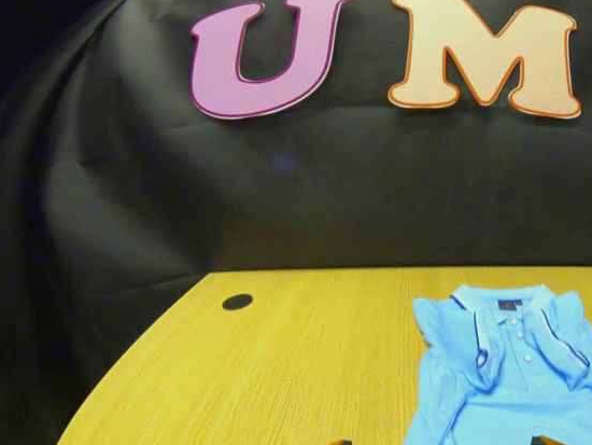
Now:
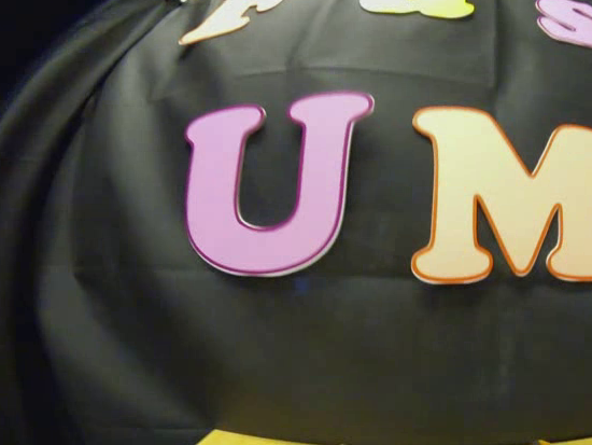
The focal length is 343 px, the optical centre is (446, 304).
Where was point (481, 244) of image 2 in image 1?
[449, 80]
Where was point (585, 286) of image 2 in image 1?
[545, 120]
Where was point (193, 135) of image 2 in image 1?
[198, 30]
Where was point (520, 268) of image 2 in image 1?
[484, 99]
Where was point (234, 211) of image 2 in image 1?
[235, 73]
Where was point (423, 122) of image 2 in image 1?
[402, 0]
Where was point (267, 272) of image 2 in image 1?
[263, 111]
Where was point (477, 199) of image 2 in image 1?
[446, 49]
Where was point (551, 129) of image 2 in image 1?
[518, 7]
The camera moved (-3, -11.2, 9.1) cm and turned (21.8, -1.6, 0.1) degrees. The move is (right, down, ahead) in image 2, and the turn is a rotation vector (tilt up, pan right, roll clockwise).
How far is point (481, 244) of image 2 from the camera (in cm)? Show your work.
In image 1: (449, 80)
Lens distortion: too large to triangulate
Depth ≈ 47.0 cm
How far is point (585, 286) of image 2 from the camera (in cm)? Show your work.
In image 1: (545, 120)
Lens distortion: too large to triangulate
Depth ≈ 49.5 cm
